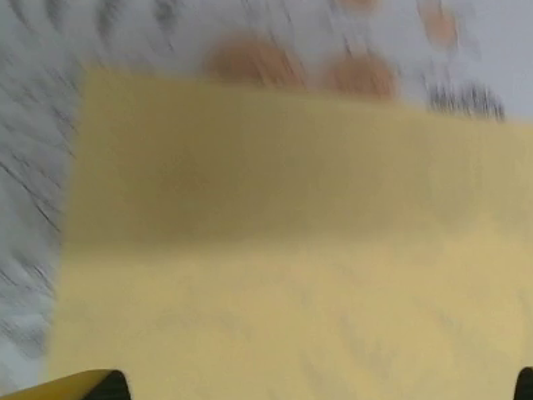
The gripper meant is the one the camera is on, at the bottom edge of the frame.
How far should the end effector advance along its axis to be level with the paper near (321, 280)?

94 mm

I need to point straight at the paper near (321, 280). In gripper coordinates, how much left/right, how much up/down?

1 mm to the right, 41 mm down

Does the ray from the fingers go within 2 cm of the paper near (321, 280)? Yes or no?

No

